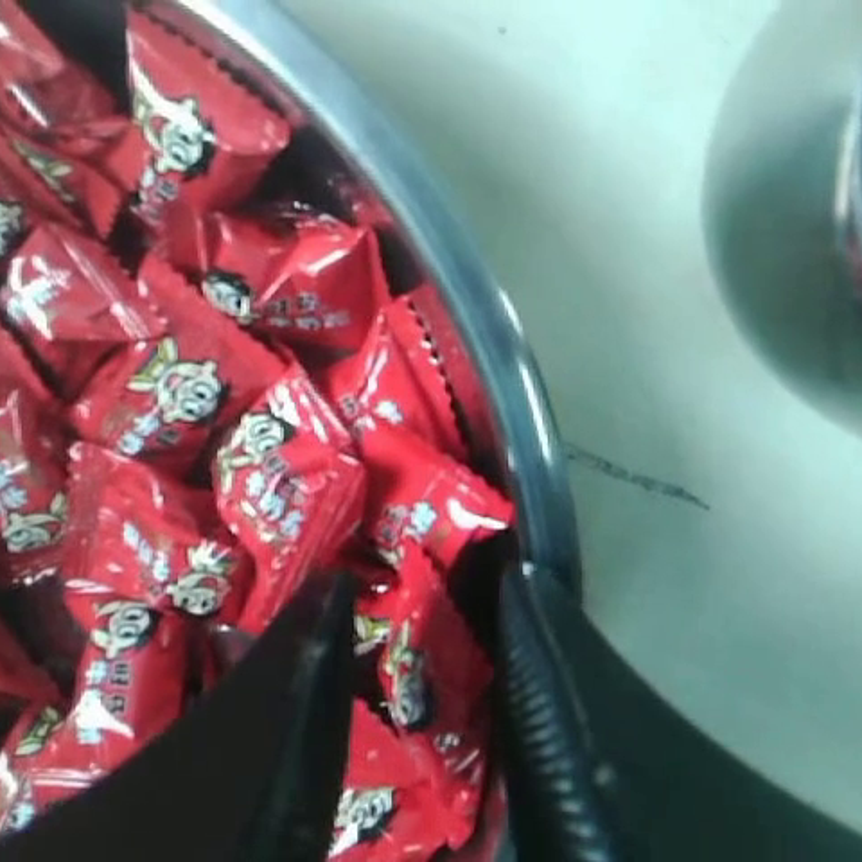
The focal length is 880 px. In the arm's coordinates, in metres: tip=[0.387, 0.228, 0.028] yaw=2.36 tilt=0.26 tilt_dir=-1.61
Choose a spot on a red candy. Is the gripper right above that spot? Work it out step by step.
Red candy: pixel (70, 300)
Spot straight below the gripper: (440, 596)
Error right in the image ~ -0.067 m
Error up in the image ~ 0.041 m
Image right, in the arm's axes = (cos(yaw), sin(yaw)) = (cos(2.36), sin(2.36)) = (-0.710, 0.704)
Image up, in the arm's axes = (-sin(yaw), cos(yaw)) = (-0.704, -0.710)
Move = error right * image right + error up * image up = -0.067 * (-0.710, 0.704) + 0.041 * (-0.704, -0.710) = (0.019, -0.076) m
New position = tip + move = (0.387, 0.228) + (0.019, -0.076) = (0.406, 0.152) m
Length of the move = sqrt(0.019**2 + (-0.076)**2) = 0.078 m
Lined up (within 0.02 m)? 0.078 >= 0.02, so no
